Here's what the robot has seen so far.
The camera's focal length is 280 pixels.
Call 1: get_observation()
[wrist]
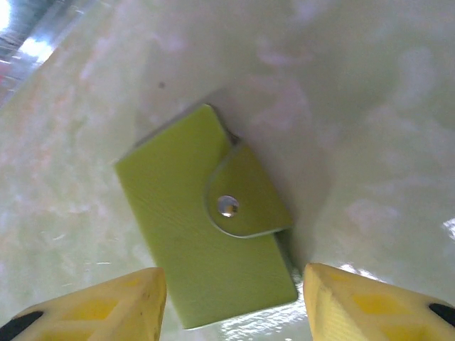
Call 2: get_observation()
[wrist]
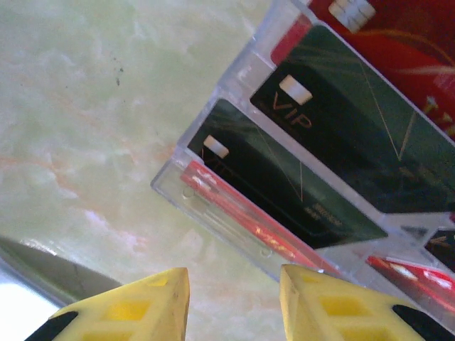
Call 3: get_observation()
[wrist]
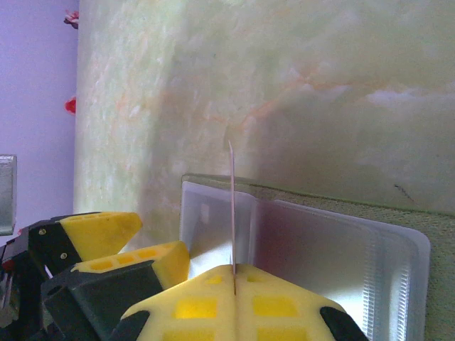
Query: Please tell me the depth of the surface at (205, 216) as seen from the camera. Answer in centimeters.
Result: 17.4 centimeters.
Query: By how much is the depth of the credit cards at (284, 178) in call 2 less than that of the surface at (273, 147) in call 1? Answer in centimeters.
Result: 2.8 centimeters.
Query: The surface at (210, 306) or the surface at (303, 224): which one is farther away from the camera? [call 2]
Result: The surface at (210, 306).
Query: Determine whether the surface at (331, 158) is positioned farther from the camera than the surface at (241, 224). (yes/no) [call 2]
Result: No.
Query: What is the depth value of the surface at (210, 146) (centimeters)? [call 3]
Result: 17.2 centimeters.
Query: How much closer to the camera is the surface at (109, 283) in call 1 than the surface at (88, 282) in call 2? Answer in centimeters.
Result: 8.5 centimeters.
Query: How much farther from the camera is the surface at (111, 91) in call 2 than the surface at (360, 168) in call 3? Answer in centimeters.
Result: 6.1 centimeters.
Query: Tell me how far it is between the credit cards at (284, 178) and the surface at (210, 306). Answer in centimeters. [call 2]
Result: 10.7 centimeters.
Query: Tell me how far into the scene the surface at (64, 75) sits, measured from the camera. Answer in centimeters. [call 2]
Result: 15.7 centimeters.
